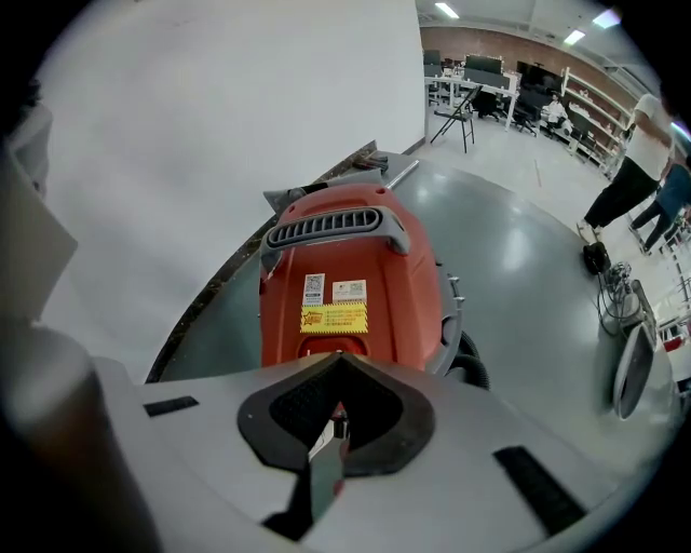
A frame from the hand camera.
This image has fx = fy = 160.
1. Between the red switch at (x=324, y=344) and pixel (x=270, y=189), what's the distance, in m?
I get 0.861 m.
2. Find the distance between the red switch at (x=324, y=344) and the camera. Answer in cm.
The red switch at (x=324, y=344) sits about 12.2 cm away.
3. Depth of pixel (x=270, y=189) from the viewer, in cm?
73.3 cm.
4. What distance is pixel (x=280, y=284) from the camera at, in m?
It's about 0.154 m away.
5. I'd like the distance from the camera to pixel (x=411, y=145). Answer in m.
Looks like 1.413 m.
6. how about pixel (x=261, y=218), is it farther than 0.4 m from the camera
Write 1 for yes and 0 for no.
1
